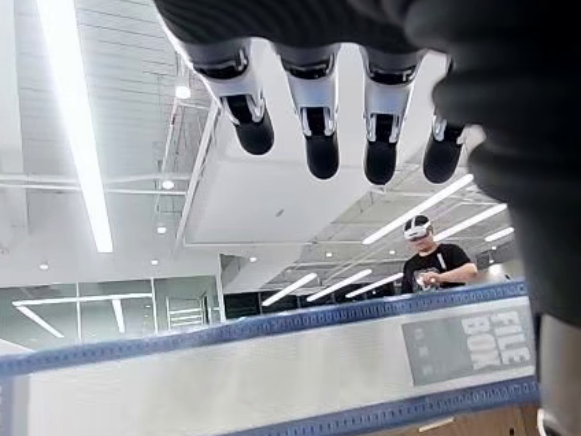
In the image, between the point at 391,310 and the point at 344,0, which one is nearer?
the point at 344,0

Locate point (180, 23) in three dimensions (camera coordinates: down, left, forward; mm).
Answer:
(-36, 20, 91)

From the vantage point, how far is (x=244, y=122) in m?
0.168

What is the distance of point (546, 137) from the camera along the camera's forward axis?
0.051 meters

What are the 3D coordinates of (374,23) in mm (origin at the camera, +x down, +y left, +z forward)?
(-35, -16, 82)

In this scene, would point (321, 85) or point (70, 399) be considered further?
point (321, 85)

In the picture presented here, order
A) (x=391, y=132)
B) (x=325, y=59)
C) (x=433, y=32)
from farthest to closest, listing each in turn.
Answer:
(x=391, y=132) > (x=325, y=59) > (x=433, y=32)

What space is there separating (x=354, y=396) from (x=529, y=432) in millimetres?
624

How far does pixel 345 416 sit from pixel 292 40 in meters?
0.087

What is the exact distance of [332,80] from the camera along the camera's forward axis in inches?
5.98

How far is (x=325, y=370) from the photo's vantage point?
110mm

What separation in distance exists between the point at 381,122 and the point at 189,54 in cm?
8.5

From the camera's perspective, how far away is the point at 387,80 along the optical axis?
0.147 m

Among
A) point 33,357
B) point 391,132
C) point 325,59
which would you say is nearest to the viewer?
point 33,357

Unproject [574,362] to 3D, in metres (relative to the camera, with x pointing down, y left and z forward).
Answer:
(0.022, -0.045, 0.060)

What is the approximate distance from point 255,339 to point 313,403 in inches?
0.89

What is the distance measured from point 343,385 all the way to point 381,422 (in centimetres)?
1.4

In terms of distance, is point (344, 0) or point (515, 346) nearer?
point (344, 0)

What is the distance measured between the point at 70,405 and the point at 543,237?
0.374ft

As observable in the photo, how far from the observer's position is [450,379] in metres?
0.110

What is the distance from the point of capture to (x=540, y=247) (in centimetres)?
5.8

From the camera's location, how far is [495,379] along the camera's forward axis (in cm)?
10.9

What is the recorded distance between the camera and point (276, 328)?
114 mm
